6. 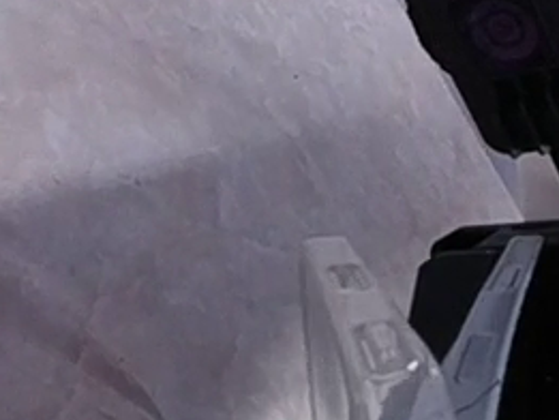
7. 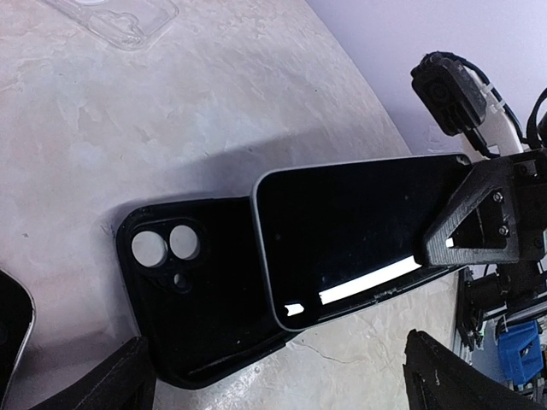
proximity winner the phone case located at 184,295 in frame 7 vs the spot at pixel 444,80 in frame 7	phone case located at 184,295 in frame 7
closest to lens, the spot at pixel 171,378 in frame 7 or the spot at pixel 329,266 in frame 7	spot at pixel 171,378 in frame 7
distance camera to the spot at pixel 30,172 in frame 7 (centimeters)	9.3
